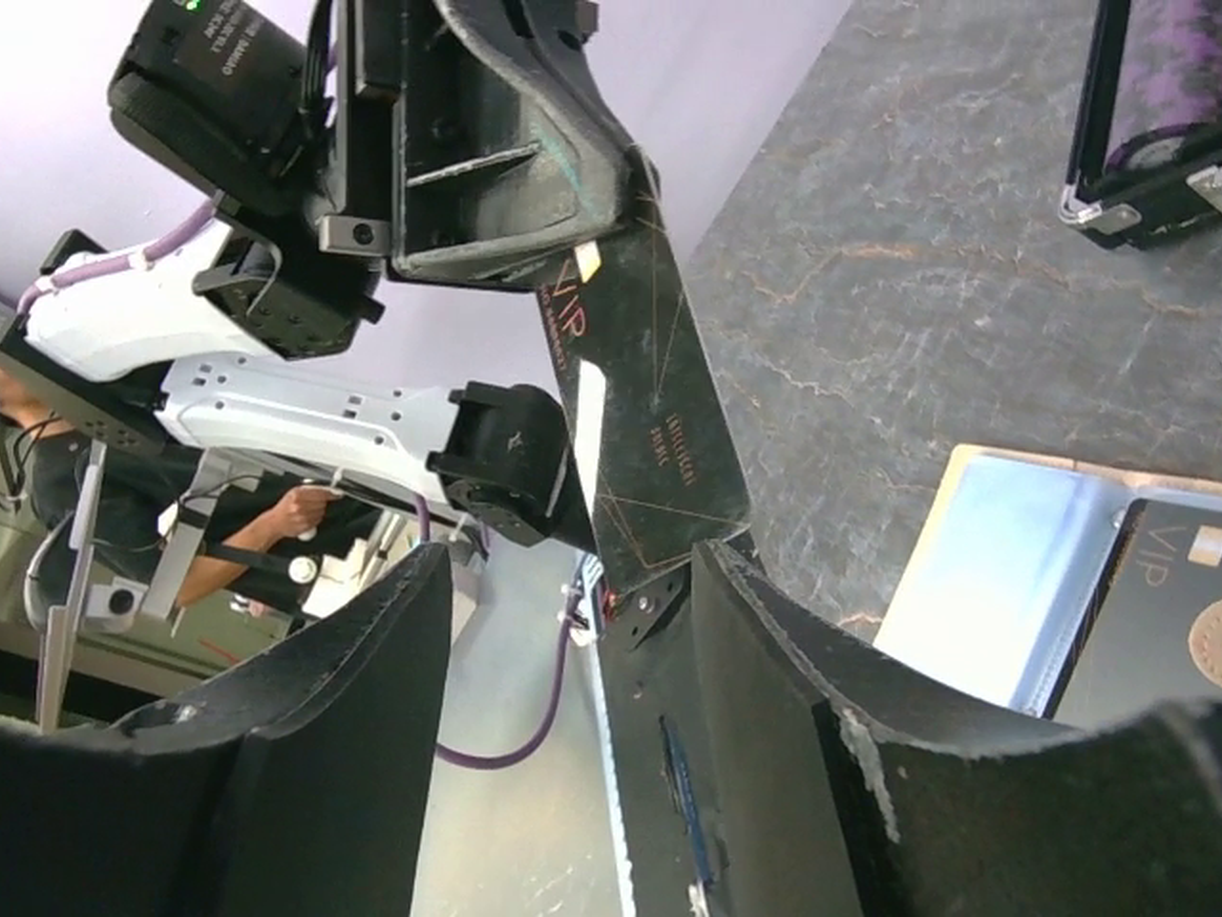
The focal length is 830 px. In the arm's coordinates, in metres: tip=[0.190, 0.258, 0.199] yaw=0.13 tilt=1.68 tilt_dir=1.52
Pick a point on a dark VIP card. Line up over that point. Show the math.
Dark VIP card: at (1198, 554)
Spot straight below the gripper: (1203, 828)
Offset right in the image: about 0.042 m
Offset up in the image: about 0.060 m
Image right, in the arm's axes = (cos(yaw), sin(yaw)) = (cos(0.13), sin(0.13)) = (0.992, 0.130)
Image up, in the arm's axes = (-sin(yaw), cos(yaw)) = (-0.130, 0.992)
Move = offset right * image right + offset up * image up = 0.042 * (0.992, 0.130) + 0.060 * (-0.130, 0.992) = (0.034, 0.065) m
Goal = tip + move = (0.190, 0.258) + (0.034, 0.065) = (0.224, 0.323) m
Distance to move = sqrt(0.034^2 + 0.065^2) = 0.073 m
Lined up to begin with (within 0.02 m)? 0.073 >= 0.02, so no
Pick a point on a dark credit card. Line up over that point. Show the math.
Dark credit card: at (652, 444)
Spot straight below the gripper: (1203, 828)
Offset right in the image: about 0.011 m, after correcting for the viewing angle (in raw pixels, the point is left of the landing spot)
Offset up in the image: about 0.029 m
Image right, in the arm's axes = (cos(yaw), sin(yaw)) = (cos(0.13), sin(0.13)) = (0.992, 0.130)
Image up, in the arm's axes = (-sin(yaw), cos(yaw)) = (-0.130, 0.992)
Move = offset right * image right + offset up * image up = 0.011 * (0.992, 0.130) + 0.029 * (-0.130, 0.992) = (0.007, 0.030) m
Goal = tip + move = (0.190, 0.258) + (0.007, 0.030) = (0.197, 0.288) m
Distance to move = sqrt(0.007^2 + 0.030^2) = 0.031 m
Lined up to begin with (within 0.02 m)? 0.031 >= 0.02, so no
